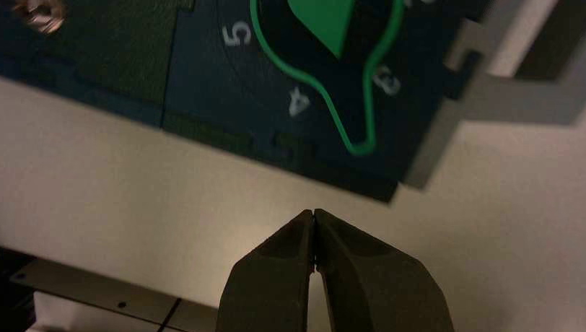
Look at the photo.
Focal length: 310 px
camera-to-point (131, 142) minus camera-to-point (257, 278) (cm)? 15.5 centimeters.
For this photo, is point (579, 56) or point (545, 315) closer to the camera? Point (579, 56).
How far does the camera sit from point (454, 299) (cm)? 25.0 centimeters.
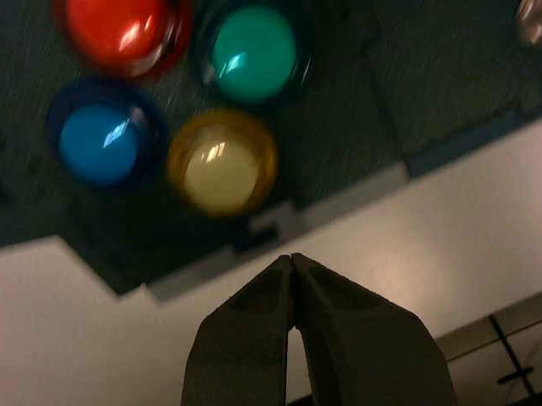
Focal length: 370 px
camera-to-point (231, 277) minus camera-to-point (428, 57) (cm)? 5.9 centimeters.
How far does the camera sit from point (174, 295) (cm)? 24.9 centimeters.
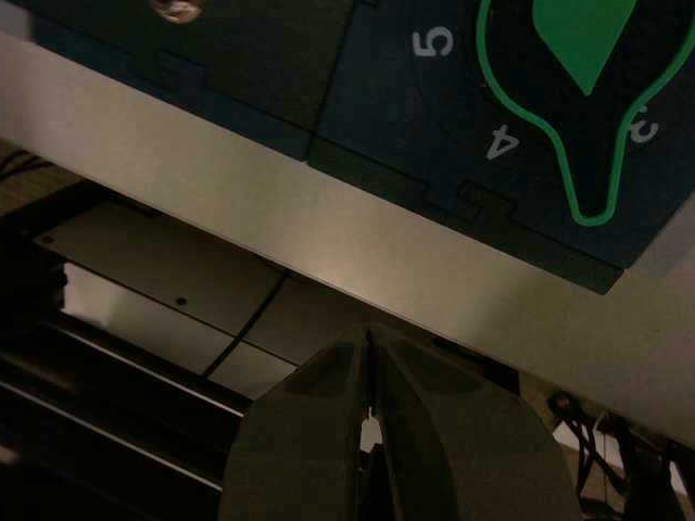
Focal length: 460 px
camera-to-point (178, 301) minus camera-to-point (150, 80) (cm)? 28.4 centimeters.
How far does the camera sit from point (409, 34) (cm)? 12.2 centimeters.
